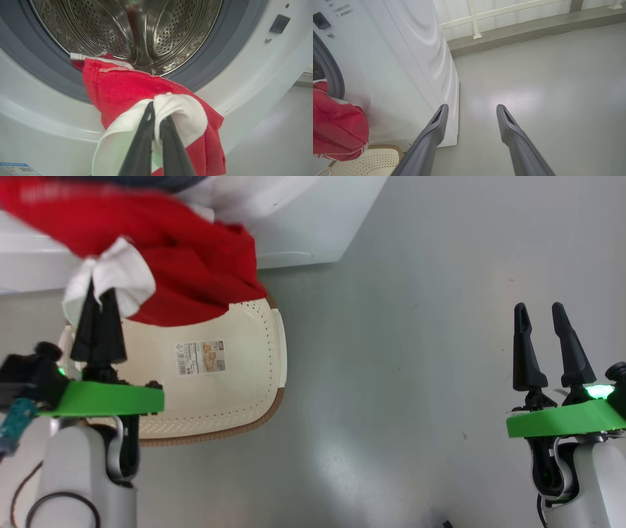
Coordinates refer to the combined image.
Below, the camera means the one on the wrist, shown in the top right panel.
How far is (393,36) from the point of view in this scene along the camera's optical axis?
19.8 centimetres

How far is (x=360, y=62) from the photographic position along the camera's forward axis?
204 mm

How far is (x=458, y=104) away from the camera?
570 millimetres

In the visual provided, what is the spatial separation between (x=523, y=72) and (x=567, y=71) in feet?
0.640

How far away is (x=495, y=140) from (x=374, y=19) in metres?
0.447

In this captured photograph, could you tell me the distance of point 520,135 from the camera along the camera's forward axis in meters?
0.074

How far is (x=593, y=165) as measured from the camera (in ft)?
1.037

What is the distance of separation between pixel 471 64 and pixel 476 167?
2.000 ft

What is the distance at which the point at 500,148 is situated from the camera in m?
0.407

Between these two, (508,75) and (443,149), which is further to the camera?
(508,75)

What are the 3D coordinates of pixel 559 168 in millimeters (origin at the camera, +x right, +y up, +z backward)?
(250, -223, -333)

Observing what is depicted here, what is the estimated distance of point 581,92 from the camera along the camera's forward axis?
0.486 m

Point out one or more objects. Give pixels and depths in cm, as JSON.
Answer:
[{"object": "white railing", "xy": [474, 18], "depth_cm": 84.7}]

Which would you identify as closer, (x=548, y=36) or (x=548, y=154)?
(x=548, y=154)

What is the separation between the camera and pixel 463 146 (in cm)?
44.1

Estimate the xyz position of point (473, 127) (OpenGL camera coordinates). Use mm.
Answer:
(13, -158, -489)

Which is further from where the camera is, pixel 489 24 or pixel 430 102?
pixel 489 24

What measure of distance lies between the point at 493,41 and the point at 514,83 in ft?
1.386
